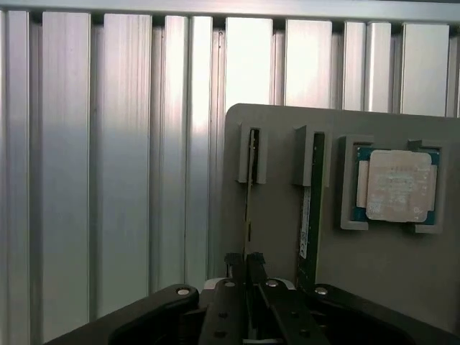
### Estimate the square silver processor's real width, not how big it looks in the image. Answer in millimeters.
Approximately 43 mm.

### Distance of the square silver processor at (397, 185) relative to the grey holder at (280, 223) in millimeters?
Approximately 74 mm.

